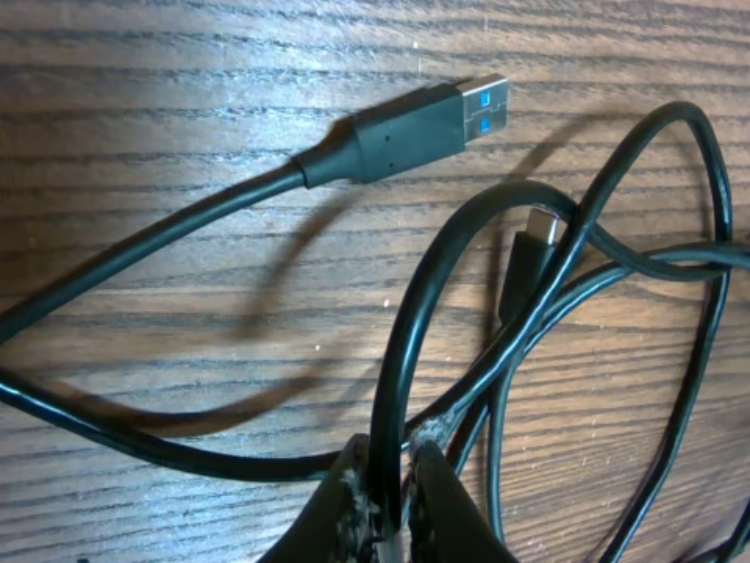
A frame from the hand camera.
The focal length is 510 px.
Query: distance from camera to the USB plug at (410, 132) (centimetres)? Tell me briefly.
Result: 10.5 centimeters from the camera.
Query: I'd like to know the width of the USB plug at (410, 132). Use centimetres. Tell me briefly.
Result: I'd put it at 1.4 centimeters.
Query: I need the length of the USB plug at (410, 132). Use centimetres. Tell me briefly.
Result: About 4.8 centimeters, I think.
